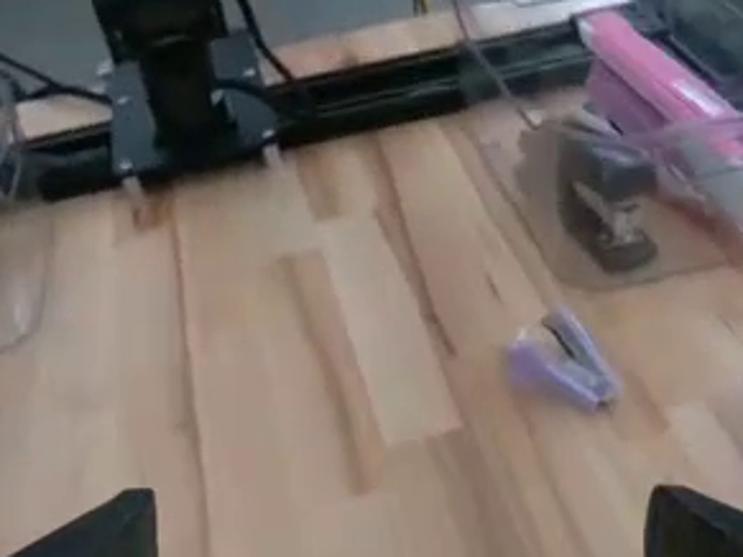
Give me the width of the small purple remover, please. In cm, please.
Approx. 3.8 centimetres
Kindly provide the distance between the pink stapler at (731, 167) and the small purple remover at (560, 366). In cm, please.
Approx. 14.8 centimetres
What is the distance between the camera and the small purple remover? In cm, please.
Approx. 42.6 centimetres
